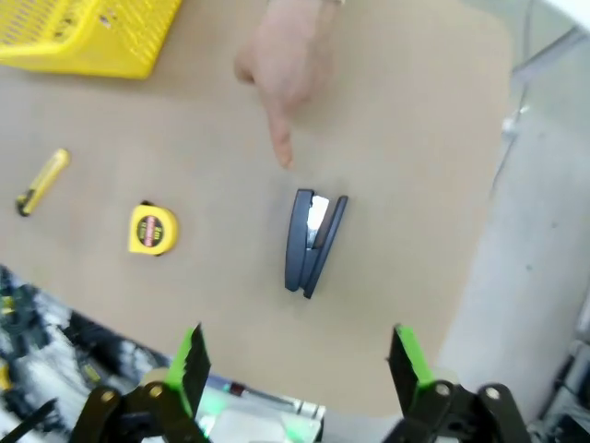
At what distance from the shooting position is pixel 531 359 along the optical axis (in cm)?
126.0

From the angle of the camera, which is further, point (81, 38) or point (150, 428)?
point (81, 38)

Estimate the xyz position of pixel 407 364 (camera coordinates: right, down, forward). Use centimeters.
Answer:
(4.0, 4.9, 10.9)

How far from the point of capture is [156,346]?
41.3 centimetres

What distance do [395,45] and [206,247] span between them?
349 millimetres

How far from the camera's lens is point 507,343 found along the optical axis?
126.4 centimetres

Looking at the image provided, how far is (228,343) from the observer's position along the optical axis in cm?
40.5

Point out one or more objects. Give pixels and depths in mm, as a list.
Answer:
- stapler [314,243]: 366 mm

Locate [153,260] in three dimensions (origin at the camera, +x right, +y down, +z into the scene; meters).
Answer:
(-0.184, 0.041, 0.406)

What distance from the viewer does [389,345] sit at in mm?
390

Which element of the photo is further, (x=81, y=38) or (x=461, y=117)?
(x=461, y=117)

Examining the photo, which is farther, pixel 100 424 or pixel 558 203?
pixel 558 203

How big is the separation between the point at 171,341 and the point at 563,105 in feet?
6.020

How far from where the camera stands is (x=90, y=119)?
15.90 inches

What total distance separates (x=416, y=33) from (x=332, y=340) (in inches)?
16.06

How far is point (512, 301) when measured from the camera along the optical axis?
1.251m

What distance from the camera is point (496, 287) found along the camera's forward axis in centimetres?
125.4

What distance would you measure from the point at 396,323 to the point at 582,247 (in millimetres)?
1528
